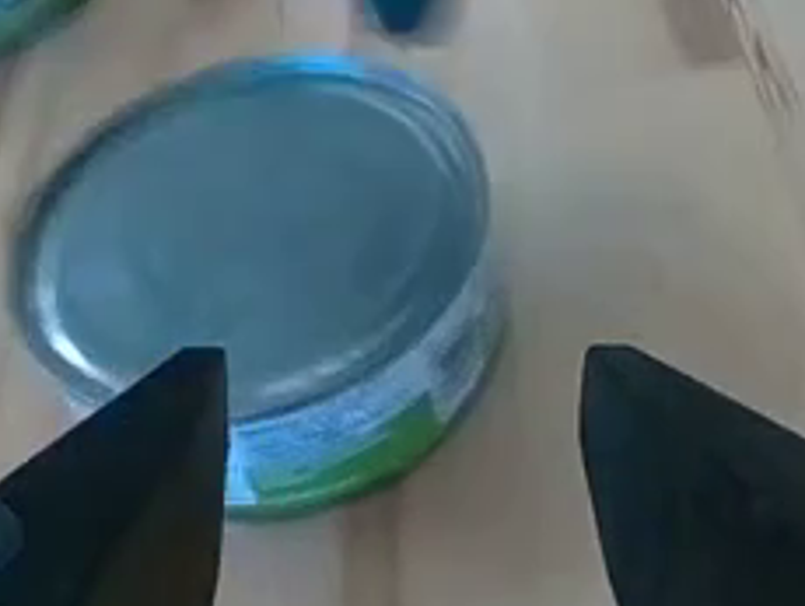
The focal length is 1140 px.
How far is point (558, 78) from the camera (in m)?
0.25
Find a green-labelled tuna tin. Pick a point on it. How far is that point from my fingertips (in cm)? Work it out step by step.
Where the fingertips would meet: pixel (420, 405), depth ≈ 11.0 cm
Green-labelled tuna tin: pixel (257, 225), depth ≈ 18.8 cm
Forward = object depth - fingertip depth = 18.8 - 11.0 = 7.8 cm
Right of the fingertips ≈ -2.0 cm
Down from the fingertips ≈ -1.6 cm
Total distance = sqrt(forward^2 + right^2 + down^2) = sqrt(7.8^2 + (-2.0)^2 + (-1.6)^2) = 8.2 cm
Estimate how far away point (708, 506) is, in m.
0.08
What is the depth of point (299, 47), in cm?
28.2
